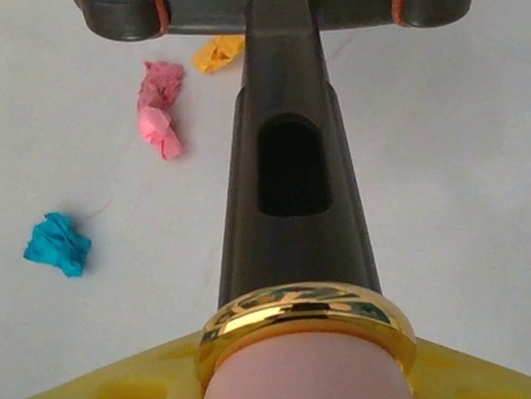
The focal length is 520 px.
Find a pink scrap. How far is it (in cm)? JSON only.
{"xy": [163, 78], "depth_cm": 38.1}
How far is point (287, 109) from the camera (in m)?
0.103
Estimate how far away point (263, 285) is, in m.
0.073
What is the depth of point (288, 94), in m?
0.107
